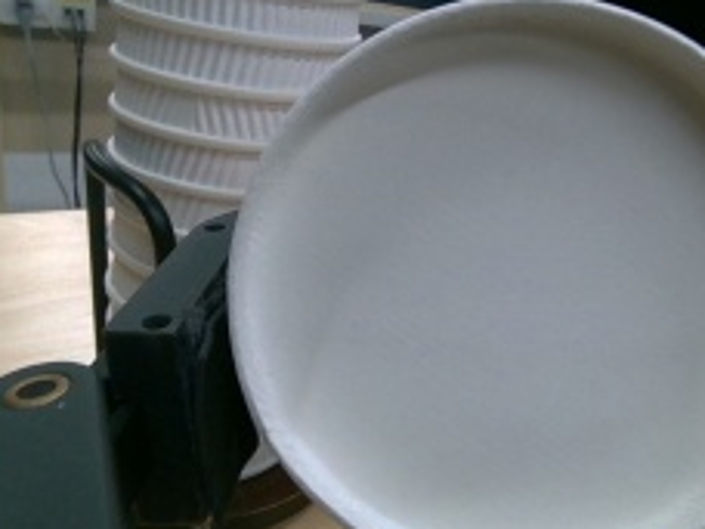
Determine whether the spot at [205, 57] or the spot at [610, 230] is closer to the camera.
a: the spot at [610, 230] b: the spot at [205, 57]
a
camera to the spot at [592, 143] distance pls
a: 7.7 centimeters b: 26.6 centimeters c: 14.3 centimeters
a
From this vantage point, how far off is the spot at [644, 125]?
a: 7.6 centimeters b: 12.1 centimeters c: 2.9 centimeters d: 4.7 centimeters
a
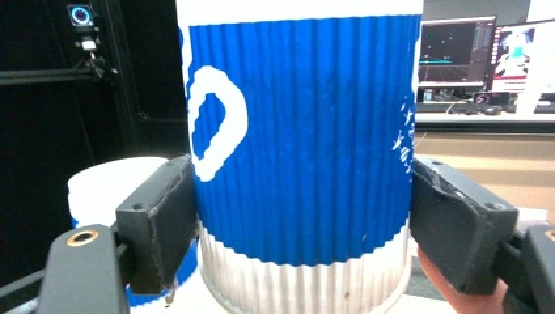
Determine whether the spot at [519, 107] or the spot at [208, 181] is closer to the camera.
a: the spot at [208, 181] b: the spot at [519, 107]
a
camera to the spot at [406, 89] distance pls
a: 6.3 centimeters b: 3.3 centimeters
a
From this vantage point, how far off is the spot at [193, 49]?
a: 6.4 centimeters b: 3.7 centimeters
a
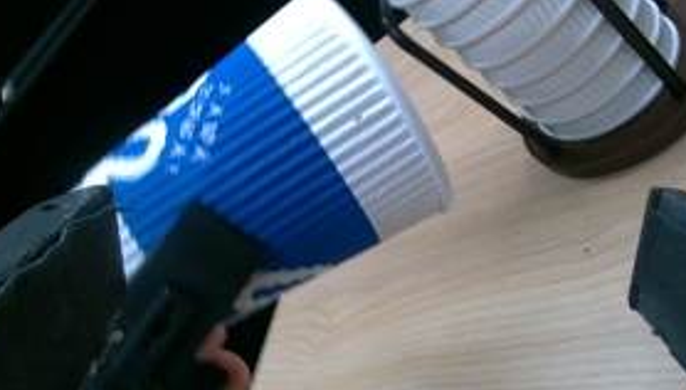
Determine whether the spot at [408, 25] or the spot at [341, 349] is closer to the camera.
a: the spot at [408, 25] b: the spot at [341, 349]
b
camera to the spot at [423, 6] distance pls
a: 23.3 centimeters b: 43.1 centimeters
a
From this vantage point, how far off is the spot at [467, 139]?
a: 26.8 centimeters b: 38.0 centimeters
b
